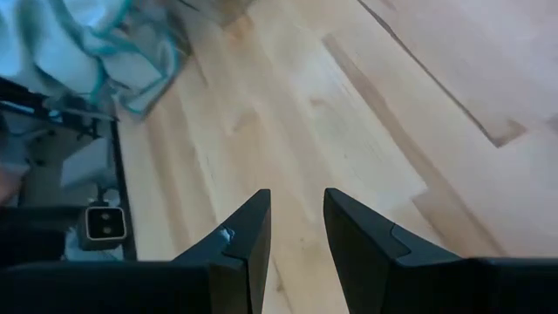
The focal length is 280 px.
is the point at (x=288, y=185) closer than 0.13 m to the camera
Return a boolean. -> false
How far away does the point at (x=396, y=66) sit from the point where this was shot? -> 20.9 cm
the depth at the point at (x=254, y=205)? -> 8.7 cm
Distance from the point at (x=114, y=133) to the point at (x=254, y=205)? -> 44.7 cm
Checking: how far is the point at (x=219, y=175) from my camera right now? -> 29.5 cm
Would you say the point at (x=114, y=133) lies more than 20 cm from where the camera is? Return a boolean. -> true
